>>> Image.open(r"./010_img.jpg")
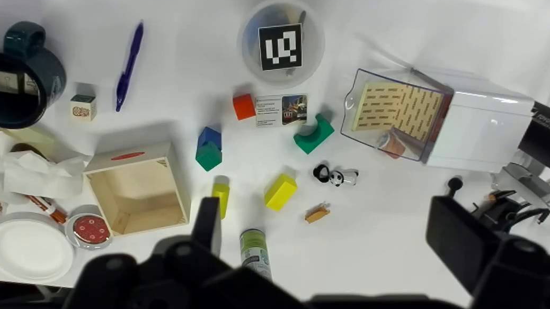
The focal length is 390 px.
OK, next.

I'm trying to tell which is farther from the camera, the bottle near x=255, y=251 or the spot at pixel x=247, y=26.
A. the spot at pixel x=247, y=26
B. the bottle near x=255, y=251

B

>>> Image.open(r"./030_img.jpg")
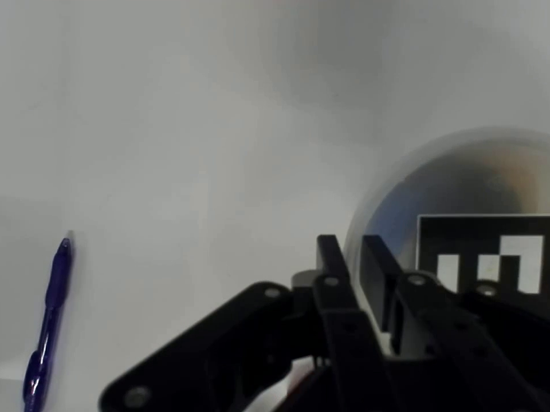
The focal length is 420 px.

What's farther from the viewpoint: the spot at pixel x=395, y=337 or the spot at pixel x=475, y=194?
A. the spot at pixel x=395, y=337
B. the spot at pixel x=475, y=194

B

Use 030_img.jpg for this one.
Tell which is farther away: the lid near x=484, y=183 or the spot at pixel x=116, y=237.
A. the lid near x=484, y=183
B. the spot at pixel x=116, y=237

B

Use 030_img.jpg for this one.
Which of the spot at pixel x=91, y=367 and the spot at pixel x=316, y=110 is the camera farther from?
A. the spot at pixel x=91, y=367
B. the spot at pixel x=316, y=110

A

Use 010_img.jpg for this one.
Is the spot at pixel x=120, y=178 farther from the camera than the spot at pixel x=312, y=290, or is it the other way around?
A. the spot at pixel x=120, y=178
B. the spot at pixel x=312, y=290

B

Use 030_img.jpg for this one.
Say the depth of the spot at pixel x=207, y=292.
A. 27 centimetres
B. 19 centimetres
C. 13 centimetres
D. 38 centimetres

A

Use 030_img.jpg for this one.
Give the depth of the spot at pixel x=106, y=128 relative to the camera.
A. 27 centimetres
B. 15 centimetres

A

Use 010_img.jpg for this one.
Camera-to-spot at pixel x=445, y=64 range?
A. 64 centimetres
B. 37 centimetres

A

